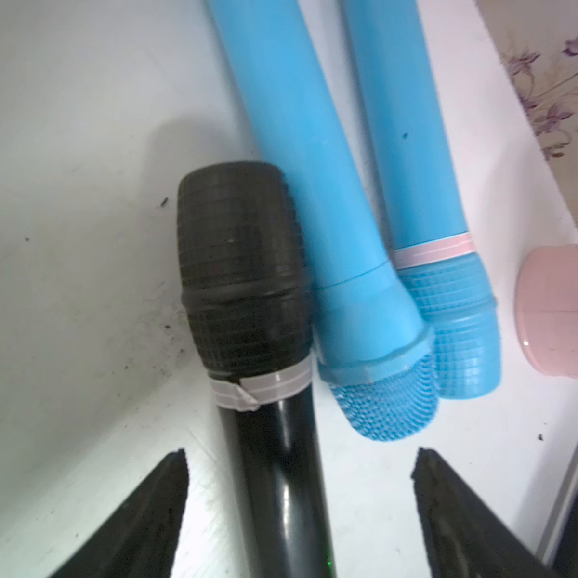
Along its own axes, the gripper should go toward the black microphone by 0.7 inches left and 2.2 inches up.
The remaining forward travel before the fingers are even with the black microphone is 1.2 inches.
